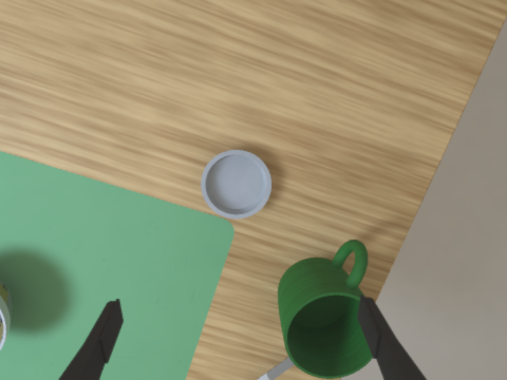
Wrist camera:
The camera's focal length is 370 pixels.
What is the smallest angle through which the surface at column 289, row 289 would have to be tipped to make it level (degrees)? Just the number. 88
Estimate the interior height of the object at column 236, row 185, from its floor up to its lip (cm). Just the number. 0.9
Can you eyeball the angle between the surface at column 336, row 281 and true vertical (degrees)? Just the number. 1
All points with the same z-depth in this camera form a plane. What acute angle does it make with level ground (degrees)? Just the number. 14
